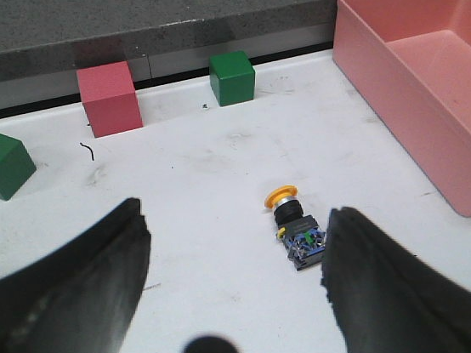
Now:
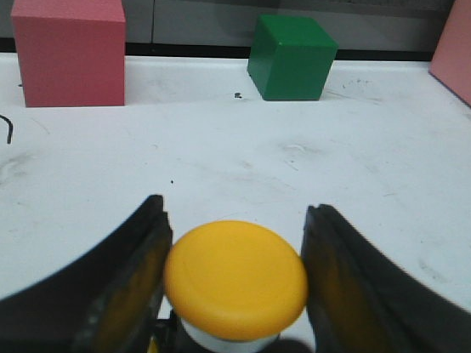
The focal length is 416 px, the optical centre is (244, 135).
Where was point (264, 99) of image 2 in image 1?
[220, 105]
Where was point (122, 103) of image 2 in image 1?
[142, 125]
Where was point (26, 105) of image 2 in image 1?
[95, 137]
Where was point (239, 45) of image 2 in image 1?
[204, 67]
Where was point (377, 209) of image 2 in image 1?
[275, 165]
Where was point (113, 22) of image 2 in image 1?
[129, 94]
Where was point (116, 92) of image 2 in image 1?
[137, 122]
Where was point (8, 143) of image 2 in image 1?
[93, 160]
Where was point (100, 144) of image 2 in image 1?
[135, 152]
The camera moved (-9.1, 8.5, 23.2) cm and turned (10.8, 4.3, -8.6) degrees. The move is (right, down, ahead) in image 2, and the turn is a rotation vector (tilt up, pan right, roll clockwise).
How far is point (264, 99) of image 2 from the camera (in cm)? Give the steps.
In image 1: (220, 105)
Lens distortion: small
Without the rotation = (220, 105) rotated by (-10.8, -4.3, 8.6) degrees = (187, 178)
Parallax in y = 178 - 99 = 79 px
Pixels from centre = 178 - 135 = 43 px
Depth = (focal length * move down - pixels from centre * move ahead) / parallax = (416 * 8.5 - 43 * 23.2) / 79 = (3536 - 997.6) / 79 = 2538.4 / 79 = 32.1 cm
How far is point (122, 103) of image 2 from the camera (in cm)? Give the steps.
In image 1: (142, 125)
Lens distortion: small
Without the rotation = (142, 125) rotated by (-10.8, -4.3, 8.6) degrees = (104, 186)
Parallax in y = 186 - 103 = 83 px
Pixels from centre = 186 - 135 = 51 px
Depth = (focal length * move down - pixels from centre * move ahead) / parallax = (416 * 8.5 - 51 * 23.2) / 83 = (3536 - 1183.2) / 83 = 2352.8 / 83 = 28.3 cm
